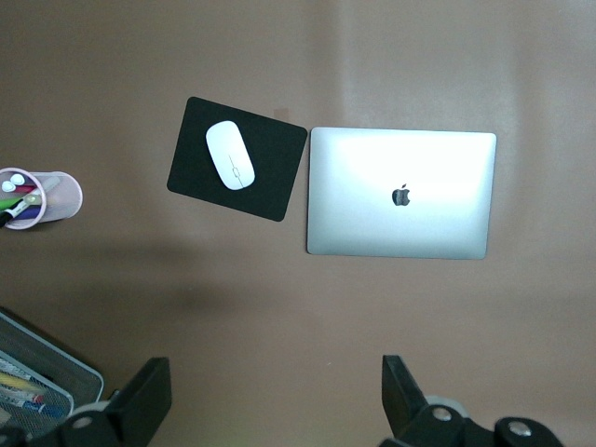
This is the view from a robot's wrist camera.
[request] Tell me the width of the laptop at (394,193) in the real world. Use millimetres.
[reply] 209 millimetres
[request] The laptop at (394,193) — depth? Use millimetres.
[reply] 599 millimetres
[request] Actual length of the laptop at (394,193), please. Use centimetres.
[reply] 30.0 centimetres
